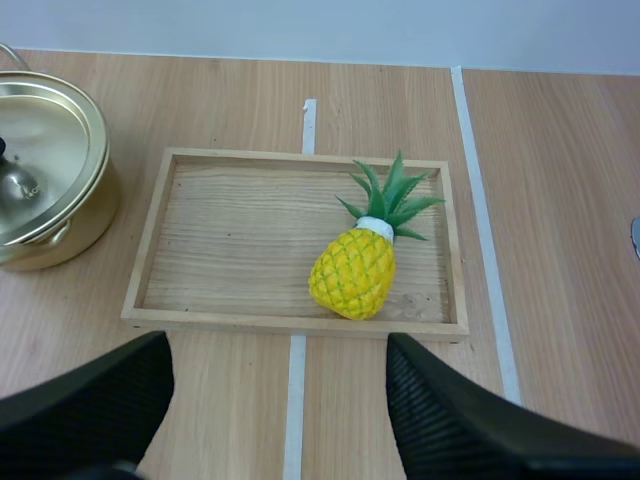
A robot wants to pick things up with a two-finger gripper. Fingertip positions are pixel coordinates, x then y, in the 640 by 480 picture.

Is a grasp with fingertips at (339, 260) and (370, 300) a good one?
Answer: No

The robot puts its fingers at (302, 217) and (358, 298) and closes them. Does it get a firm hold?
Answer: No

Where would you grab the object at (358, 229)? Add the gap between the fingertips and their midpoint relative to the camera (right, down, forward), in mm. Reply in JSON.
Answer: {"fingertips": [[334, 228], [409, 260]], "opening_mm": 64, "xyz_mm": [38, 1, 307]}

